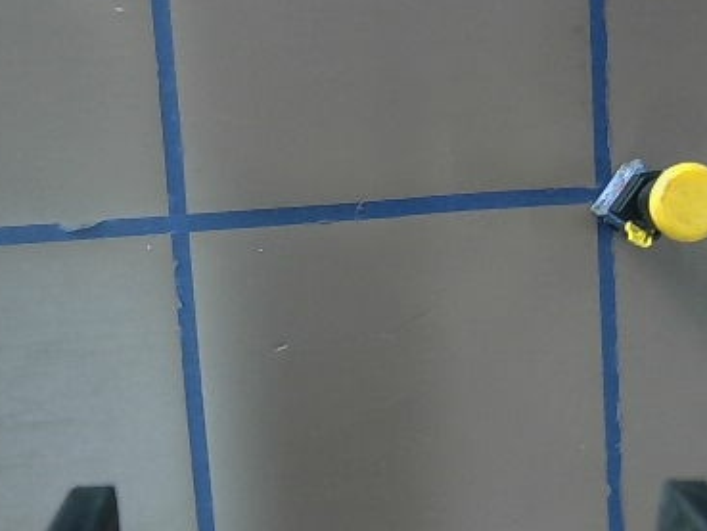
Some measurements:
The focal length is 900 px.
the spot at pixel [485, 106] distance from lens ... 49.8 centimeters.
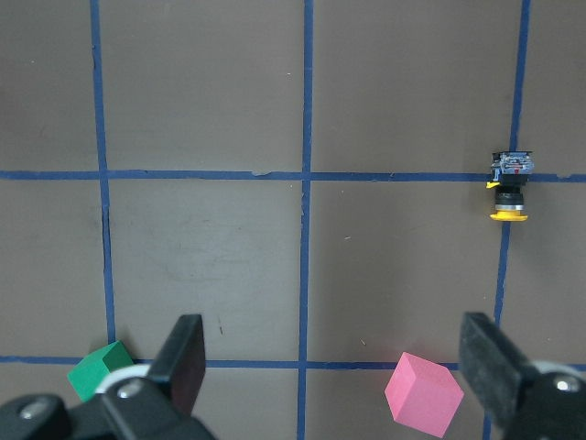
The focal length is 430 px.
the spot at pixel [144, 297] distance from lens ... 52.4 centimeters.
